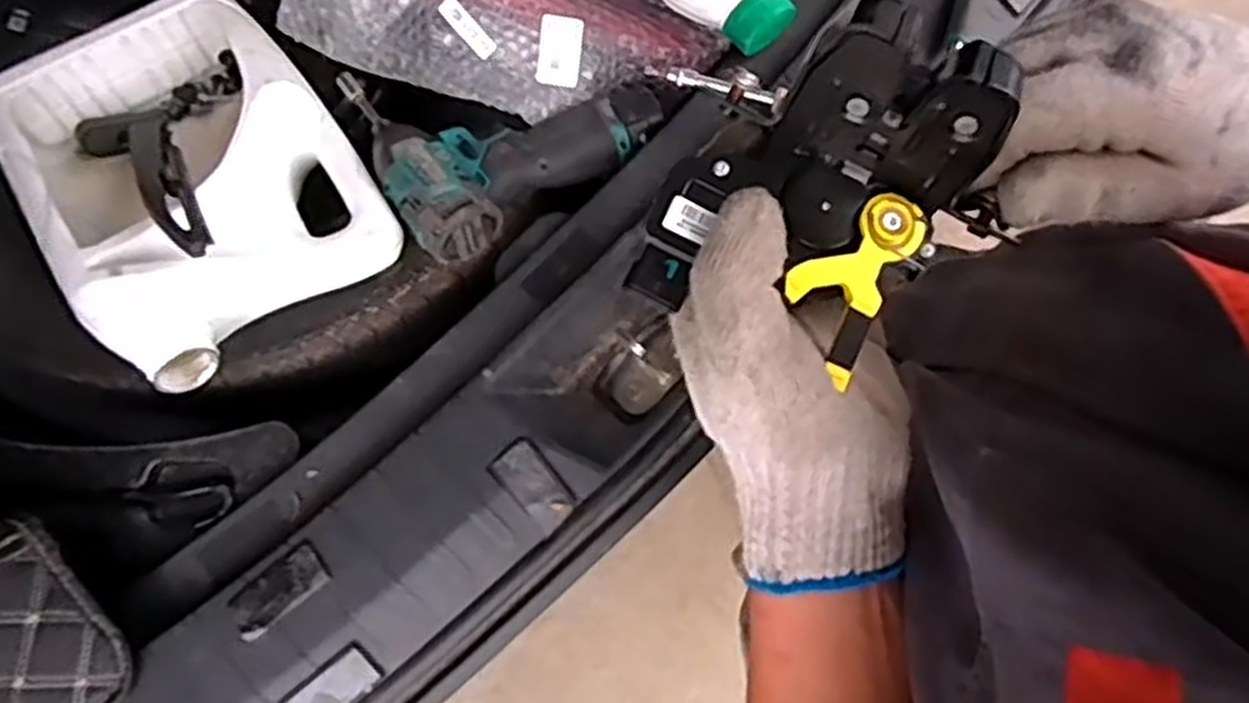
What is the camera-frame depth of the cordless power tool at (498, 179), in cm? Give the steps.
Edges: (340, 91), (662, 101)
Physical size parallel to the image plane: about 24.1 cm
Apparent size = sqrt((662 - 340)^2 + (101 - 91)^2) = 322 px
Focal length: about 900 px
Distance = focal length * physical size / apparent size = 900 * 24.1 / 322 = 67.4 cm
